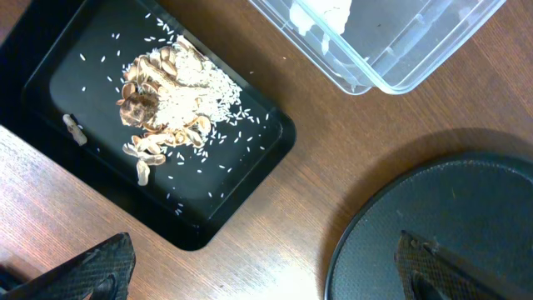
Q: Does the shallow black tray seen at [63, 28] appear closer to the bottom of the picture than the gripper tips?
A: No
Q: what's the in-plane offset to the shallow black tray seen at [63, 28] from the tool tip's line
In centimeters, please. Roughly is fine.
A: Left: 21 cm and up: 6 cm
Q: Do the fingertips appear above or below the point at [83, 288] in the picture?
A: Above
